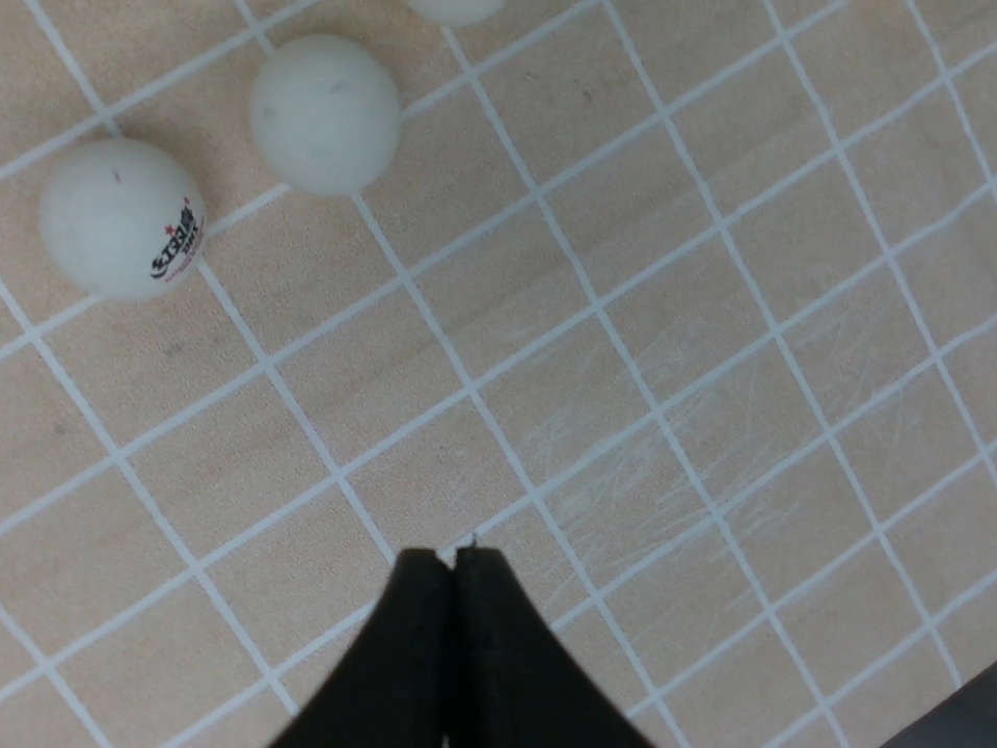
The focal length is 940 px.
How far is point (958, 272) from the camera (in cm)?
31.8
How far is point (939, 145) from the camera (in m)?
0.31
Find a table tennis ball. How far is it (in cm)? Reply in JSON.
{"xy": [325, 110], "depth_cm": 22.9}
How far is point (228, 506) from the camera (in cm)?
26.9
